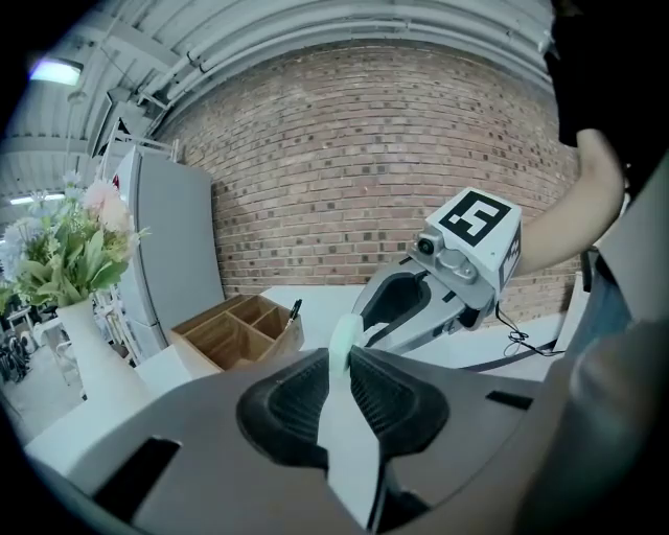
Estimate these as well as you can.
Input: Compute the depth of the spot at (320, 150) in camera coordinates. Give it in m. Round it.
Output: The camera is 0.75 m from the spot at (320, 150).
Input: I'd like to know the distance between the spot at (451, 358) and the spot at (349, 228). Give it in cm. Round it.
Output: Just about 76 cm.
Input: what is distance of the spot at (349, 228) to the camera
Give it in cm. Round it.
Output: 83 cm, roughly.
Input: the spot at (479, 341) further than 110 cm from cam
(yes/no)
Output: no
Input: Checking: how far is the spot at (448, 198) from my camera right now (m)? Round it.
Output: Depth: 0.71 m.
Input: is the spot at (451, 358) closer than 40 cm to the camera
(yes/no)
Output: no
